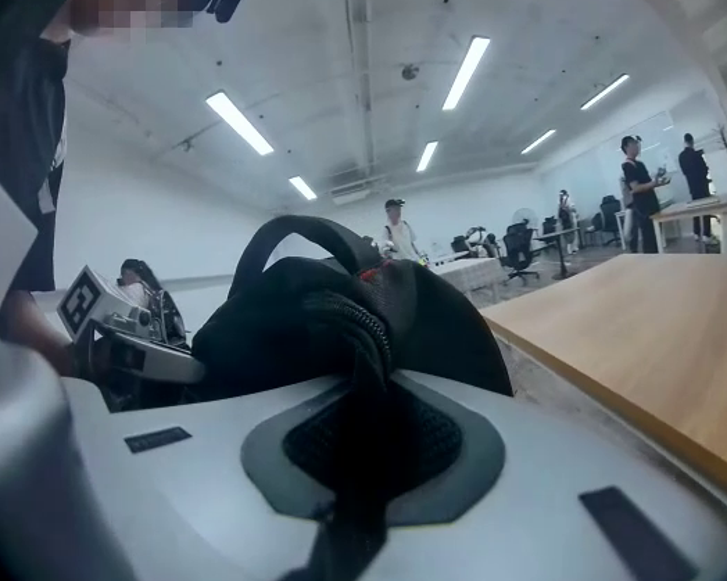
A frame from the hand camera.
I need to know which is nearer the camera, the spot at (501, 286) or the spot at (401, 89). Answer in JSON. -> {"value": "spot at (401, 89)"}
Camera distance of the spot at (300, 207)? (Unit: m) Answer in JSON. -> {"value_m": 5.40}
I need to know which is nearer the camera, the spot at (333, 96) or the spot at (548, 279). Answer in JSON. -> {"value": "spot at (333, 96)"}
